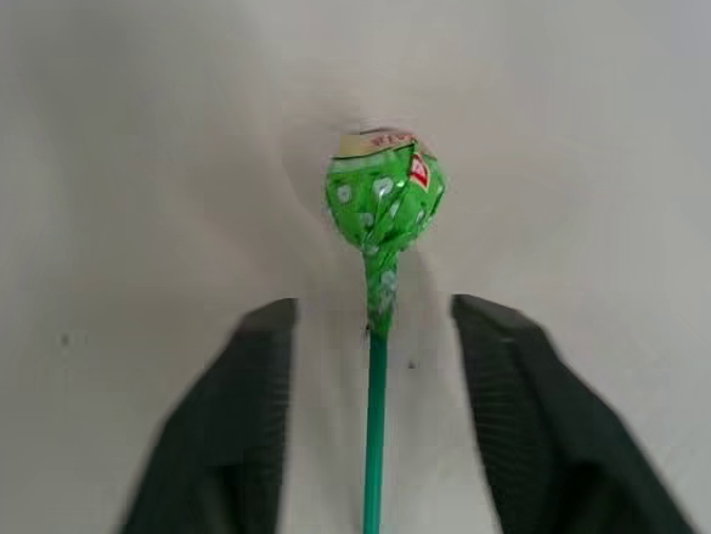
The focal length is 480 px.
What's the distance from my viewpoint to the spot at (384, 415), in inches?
4 inches or so.
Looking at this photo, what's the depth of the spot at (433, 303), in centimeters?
Its depth is about 11 centimeters.
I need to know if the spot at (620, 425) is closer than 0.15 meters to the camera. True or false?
True.
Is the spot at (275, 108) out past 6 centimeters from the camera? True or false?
True.
